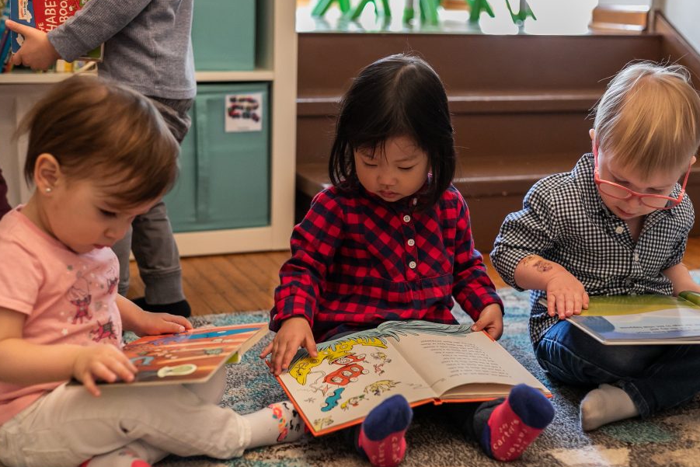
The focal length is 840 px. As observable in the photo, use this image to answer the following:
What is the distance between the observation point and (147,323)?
106cm

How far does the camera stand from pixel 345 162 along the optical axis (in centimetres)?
117

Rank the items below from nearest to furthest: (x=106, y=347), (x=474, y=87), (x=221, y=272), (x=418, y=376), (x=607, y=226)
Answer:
(x=106, y=347) → (x=418, y=376) → (x=607, y=226) → (x=221, y=272) → (x=474, y=87)

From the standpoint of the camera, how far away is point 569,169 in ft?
7.07

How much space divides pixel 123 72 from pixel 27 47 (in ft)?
0.51

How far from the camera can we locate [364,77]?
3.62 ft

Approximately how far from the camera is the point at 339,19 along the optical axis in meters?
2.75

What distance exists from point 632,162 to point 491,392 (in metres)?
0.38

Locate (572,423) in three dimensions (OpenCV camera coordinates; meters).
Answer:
(0.29, 0.25, 1.12)

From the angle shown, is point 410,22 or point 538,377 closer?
point 538,377

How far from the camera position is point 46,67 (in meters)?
1.40

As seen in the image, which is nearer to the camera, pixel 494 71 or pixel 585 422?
pixel 585 422

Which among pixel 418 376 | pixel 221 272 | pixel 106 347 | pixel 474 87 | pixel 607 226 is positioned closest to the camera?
pixel 106 347

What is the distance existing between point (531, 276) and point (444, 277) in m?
0.12

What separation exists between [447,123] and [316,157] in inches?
39.8

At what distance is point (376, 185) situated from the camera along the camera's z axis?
1.10 m

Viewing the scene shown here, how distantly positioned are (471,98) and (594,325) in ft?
4.07

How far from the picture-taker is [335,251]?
1199 millimetres

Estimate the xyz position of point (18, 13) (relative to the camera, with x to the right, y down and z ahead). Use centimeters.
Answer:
(-53, -35, 135)

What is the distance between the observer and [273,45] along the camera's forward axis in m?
1.89

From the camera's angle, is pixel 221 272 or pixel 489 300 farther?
pixel 221 272

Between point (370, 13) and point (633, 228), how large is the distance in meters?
2.00

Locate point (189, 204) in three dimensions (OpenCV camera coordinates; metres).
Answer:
(-0.36, -0.06, 1.91)
